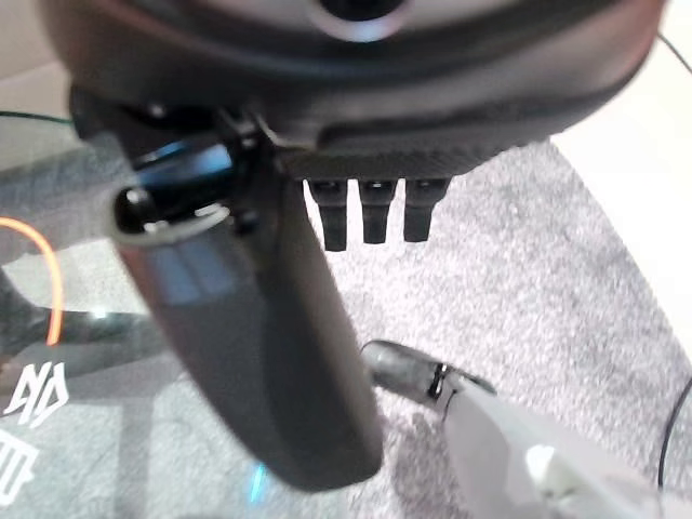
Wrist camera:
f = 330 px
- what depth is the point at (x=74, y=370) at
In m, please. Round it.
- Looks like 0.17 meters.
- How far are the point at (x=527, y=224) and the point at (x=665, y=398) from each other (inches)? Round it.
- I'd say 11 inches.
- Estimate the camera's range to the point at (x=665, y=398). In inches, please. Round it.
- Approximately 16 inches.
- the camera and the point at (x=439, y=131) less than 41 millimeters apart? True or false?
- false
